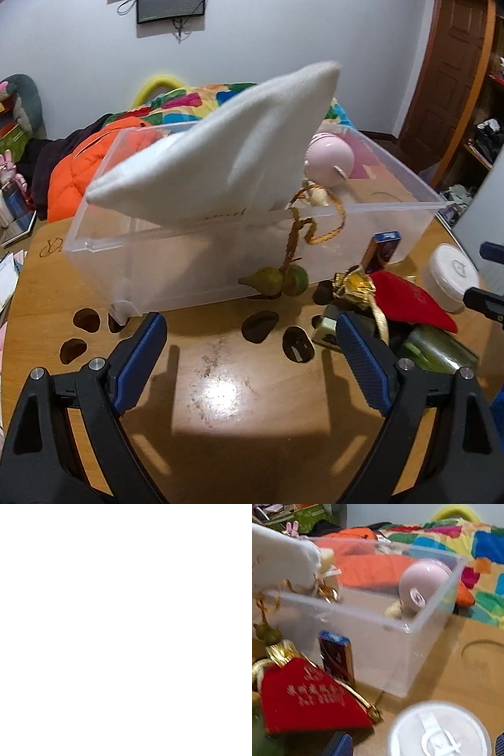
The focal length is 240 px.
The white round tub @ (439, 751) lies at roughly 12.2 centimeters from the camera.
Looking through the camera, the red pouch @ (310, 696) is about 15.3 centimeters away.
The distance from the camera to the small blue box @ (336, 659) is 18.4 centimeters.
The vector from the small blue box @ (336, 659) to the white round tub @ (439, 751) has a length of 10.3 centimeters.
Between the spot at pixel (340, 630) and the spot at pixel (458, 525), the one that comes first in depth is the spot at pixel (340, 630).
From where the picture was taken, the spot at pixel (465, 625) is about 27.0 centimeters away.
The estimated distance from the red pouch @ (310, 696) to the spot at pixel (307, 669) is 2.3 centimeters.
